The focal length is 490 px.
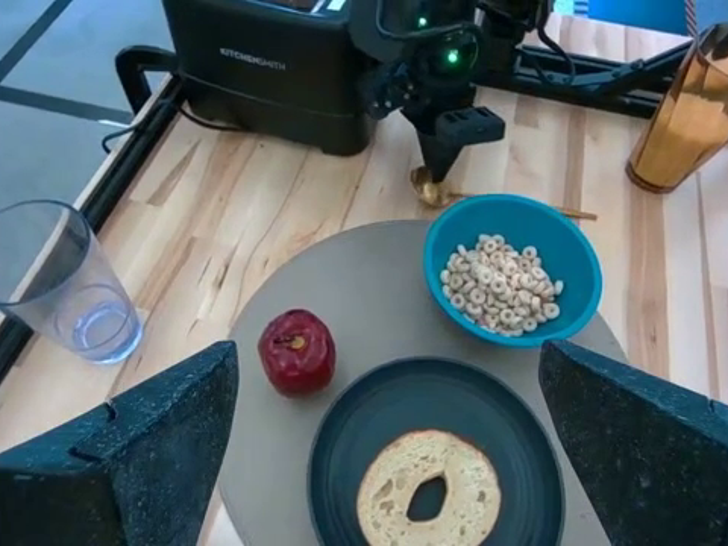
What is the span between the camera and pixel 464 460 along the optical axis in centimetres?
38.2

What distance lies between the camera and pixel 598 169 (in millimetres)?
590

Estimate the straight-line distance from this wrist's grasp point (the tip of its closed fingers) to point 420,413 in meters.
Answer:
0.325

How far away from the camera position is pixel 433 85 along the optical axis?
45.6 centimetres

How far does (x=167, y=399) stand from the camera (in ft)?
0.243

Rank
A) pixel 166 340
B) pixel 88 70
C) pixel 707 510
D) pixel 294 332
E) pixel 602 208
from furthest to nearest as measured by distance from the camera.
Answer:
pixel 88 70, pixel 602 208, pixel 166 340, pixel 294 332, pixel 707 510

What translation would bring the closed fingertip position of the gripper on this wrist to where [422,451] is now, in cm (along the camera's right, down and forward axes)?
(4.0, 12.0, 27.7)

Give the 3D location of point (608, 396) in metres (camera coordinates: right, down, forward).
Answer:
(0.041, 0.021, 0.084)

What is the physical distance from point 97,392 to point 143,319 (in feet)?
0.250

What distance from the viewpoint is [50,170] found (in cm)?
162.9

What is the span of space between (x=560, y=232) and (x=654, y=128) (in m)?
0.182

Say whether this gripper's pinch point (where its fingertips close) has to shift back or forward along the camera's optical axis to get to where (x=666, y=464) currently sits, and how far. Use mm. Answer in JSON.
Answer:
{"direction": "back", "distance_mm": 38}

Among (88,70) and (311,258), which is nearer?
(311,258)

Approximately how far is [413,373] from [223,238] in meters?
0.244

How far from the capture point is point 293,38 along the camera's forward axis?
0.467m

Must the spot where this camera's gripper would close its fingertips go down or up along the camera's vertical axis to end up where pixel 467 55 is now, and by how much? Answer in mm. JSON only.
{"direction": "up", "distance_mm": 218}

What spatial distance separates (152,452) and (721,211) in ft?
2.188

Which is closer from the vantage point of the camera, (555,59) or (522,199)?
(522,199)

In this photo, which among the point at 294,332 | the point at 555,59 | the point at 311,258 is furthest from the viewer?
the point at 555,59

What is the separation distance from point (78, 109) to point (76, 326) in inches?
69.64

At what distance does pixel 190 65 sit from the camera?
0.536 m

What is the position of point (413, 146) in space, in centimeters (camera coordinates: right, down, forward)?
(5.8, -15.2, 59.4)

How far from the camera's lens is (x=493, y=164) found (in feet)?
1.921

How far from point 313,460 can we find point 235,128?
0.402 m

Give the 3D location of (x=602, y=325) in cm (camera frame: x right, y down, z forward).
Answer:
(23.2, 5.1, 48.4)

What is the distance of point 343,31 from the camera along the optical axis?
0.452 m

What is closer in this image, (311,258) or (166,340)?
(166,340)
